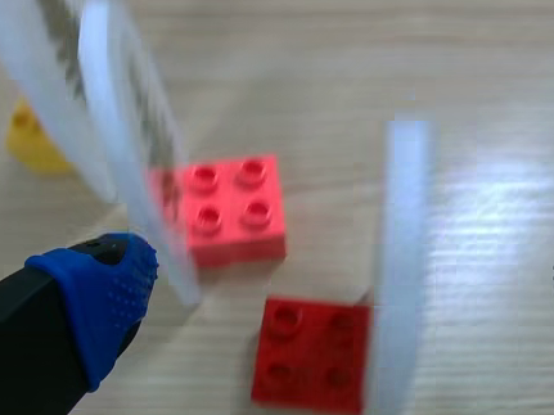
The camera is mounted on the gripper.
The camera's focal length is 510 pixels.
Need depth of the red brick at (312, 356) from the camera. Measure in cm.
Roughly 15.0 cm.
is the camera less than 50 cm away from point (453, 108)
Yes.
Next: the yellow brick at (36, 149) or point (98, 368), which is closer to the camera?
Point (98, 368).
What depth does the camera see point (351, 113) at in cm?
Roughly 21.5 cm.
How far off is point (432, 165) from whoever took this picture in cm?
Roughly 20.0 cm.
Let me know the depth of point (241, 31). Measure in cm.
Roughly 24.3 cm.
